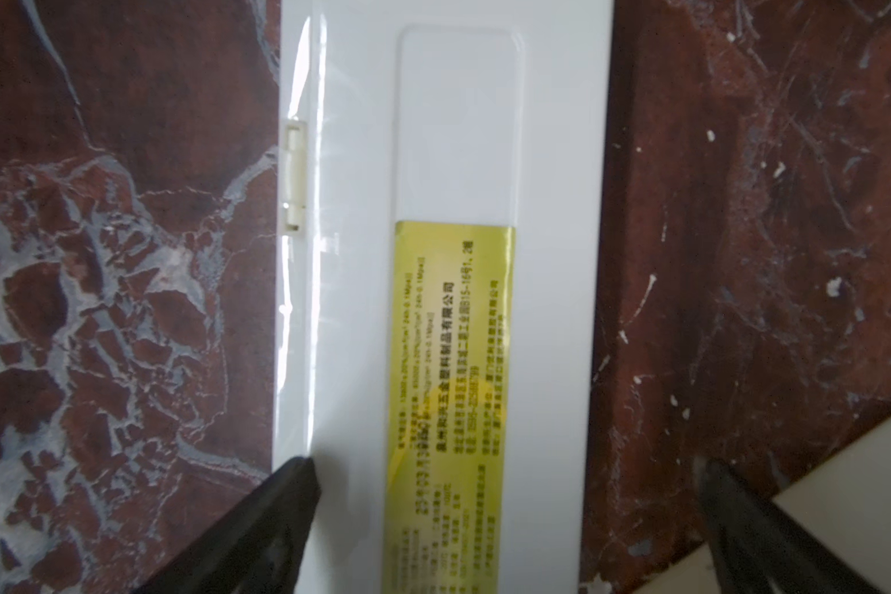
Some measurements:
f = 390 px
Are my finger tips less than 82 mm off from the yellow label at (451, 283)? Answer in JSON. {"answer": true}
